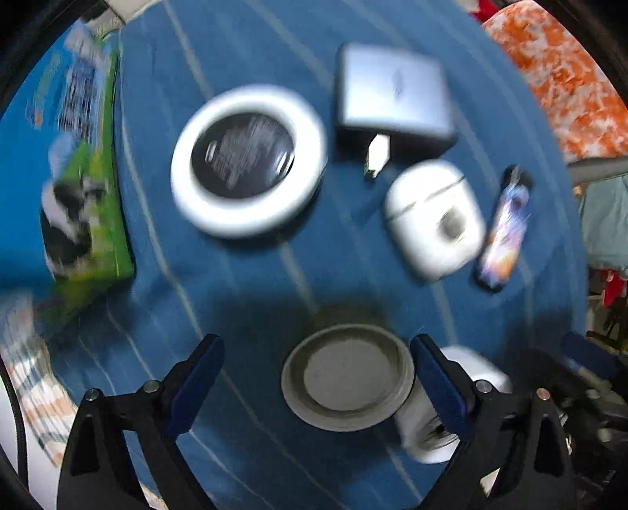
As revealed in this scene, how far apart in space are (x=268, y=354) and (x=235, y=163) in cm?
10.1

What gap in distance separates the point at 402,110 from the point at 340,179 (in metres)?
0.048

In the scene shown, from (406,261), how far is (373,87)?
3.47 inches

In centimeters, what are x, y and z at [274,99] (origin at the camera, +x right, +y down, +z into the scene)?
(-1.9, -7.9, 9.3)

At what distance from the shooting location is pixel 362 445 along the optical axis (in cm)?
13.4

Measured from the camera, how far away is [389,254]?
0.120 metres

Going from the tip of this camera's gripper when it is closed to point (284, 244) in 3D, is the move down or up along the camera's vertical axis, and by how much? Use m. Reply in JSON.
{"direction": "up", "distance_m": 0.046}

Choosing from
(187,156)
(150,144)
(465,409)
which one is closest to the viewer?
(465,409)

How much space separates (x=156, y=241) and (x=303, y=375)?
0.114 meters

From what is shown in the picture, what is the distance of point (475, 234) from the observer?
98 millimetres

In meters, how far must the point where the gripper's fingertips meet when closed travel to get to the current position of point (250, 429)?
0.089

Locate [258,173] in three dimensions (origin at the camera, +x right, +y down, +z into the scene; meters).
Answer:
(-0.024, -0.040, 0.096)

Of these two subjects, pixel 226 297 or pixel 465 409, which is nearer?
pixel 465 409

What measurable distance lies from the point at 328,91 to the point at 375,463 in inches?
10.06

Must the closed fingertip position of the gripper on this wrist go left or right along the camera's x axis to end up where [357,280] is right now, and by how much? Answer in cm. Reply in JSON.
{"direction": "right", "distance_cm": 2.2}

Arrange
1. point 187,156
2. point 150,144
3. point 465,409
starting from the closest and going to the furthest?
point 465,409
point 187,156
point 150,144

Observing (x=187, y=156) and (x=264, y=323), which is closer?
(x=187, y=156)

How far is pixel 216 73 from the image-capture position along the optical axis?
0.110 metres

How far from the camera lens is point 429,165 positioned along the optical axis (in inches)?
3.93

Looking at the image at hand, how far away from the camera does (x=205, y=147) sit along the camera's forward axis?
94mm

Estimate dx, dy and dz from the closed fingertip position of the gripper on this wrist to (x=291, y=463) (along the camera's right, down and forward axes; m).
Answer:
(-0.017, 0.114, 0.006)

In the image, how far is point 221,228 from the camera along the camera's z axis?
98 mm

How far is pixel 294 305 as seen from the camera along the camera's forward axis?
12.4 centimetres

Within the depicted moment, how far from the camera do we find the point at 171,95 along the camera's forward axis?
4.40 inches

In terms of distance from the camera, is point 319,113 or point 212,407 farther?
point 212,407

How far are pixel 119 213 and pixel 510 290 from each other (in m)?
0.263

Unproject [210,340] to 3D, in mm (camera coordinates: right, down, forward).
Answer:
(-44, 31, 93)
